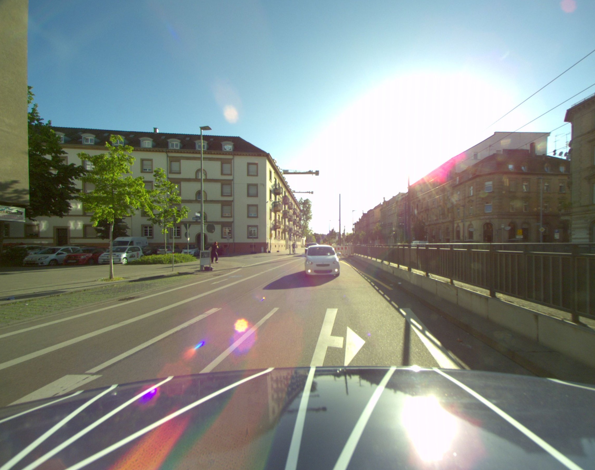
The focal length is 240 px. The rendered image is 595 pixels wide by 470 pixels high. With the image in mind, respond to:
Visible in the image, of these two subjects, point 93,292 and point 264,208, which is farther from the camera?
point 264,208

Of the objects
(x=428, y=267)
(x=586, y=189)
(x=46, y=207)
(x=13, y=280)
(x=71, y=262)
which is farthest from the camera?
(x=586, y=189)

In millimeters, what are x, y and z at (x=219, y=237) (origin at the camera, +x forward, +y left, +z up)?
(36528, 11489, -402)

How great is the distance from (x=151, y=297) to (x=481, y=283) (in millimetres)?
10037

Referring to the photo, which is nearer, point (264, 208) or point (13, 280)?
point (13, 280)

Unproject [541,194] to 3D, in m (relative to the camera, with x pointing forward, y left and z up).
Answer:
(37.66, -41.26, 6.81)

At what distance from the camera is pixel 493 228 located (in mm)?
39053

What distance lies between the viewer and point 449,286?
547cm

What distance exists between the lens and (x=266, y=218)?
37026 millimetres

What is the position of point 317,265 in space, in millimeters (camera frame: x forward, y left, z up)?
(10579, -915, -1379)

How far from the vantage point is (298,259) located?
77.8ft

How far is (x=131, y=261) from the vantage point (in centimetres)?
2007

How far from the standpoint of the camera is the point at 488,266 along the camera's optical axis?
4131 millimetres

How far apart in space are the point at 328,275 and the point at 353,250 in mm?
12234

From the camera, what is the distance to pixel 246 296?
8074mm

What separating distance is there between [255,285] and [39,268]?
671 inches

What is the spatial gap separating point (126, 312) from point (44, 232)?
41477 mm

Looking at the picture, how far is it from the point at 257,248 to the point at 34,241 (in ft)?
98.8

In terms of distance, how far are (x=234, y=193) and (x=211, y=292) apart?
29638 millimetres

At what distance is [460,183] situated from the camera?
145ft

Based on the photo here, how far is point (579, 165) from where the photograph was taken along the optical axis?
77.5 ft

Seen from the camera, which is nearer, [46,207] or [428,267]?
[428,267]

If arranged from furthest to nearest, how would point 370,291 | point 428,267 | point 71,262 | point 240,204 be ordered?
point 240,204 > point 71,262 > point 370,291 > point 428,267
